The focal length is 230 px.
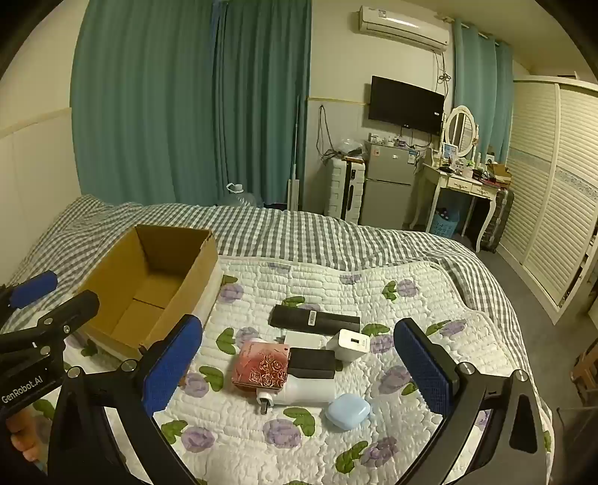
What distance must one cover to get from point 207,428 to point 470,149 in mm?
2592

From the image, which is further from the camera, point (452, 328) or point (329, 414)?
point (452, 328)

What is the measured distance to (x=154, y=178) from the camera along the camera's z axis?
1.27m

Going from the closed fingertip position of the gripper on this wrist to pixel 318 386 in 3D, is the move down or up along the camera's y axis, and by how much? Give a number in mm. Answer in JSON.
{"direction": "down", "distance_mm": 140}

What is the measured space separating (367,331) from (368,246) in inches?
9.15

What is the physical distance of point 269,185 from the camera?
228.9cm

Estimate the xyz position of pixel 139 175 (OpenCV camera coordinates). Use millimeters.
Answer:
(-996, -473, 1140)

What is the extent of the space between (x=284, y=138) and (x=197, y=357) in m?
2.16

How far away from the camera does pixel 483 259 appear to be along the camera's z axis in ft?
5.58

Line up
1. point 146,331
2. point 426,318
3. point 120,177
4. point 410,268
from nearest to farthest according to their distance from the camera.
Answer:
point 146,331 < point 426,318 < point 410,268 < point 120,177

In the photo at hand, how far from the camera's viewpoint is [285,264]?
16.87 inches

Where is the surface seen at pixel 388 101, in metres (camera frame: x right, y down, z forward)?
(0.802, -1.332, 1.618)

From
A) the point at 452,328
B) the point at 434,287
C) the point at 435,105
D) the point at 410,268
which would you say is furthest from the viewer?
the point at 435,105

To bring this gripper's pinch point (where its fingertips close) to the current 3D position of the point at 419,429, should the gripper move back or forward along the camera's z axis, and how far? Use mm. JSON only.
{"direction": "forward", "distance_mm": 37}

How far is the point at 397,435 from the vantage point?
0.17m

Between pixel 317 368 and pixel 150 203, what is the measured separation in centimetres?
150.8

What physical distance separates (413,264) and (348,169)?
4.647 ft

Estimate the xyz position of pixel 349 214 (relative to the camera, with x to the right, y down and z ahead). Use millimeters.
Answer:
(425, -307, 1889)

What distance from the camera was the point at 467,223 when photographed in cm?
200.2

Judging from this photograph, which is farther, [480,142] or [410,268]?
[480,142]

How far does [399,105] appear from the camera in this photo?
1.62 metres

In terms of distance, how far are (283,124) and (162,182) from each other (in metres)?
1.26

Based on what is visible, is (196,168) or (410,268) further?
(196,168)

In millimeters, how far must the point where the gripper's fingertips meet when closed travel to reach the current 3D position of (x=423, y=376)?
76

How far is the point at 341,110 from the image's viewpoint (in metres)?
1.79

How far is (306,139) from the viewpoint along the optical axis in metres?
1.99

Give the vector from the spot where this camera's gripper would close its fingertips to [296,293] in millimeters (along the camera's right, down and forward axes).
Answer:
(-5, 40, 279)
